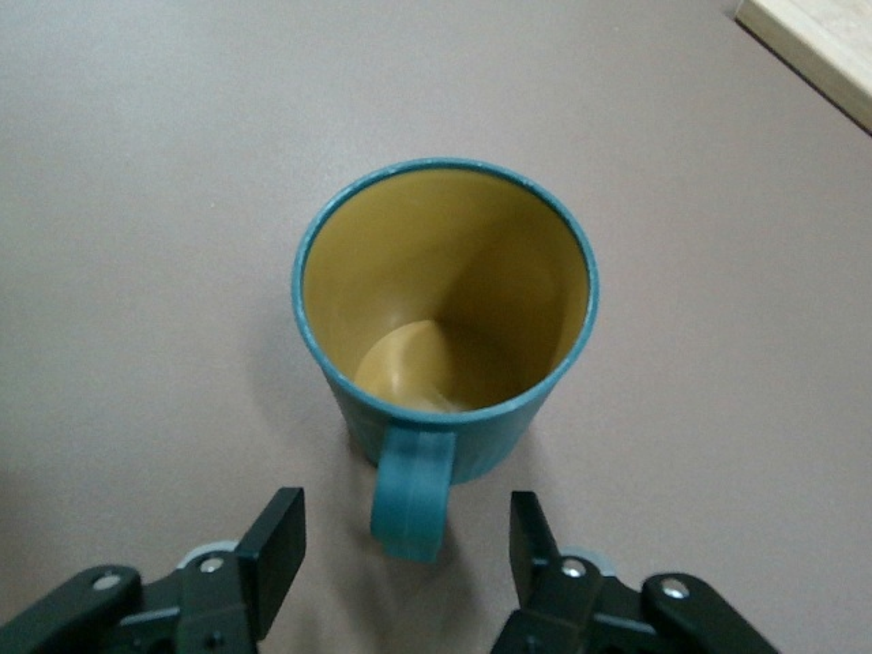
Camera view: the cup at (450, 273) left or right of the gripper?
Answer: The cup at (450, 273)? right.
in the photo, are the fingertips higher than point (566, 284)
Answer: No.
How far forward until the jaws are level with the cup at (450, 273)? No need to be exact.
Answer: About 6 centimetres.
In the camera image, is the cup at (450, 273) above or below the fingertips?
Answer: In the camera image, the cup at (450, 273) is above the fingertips.
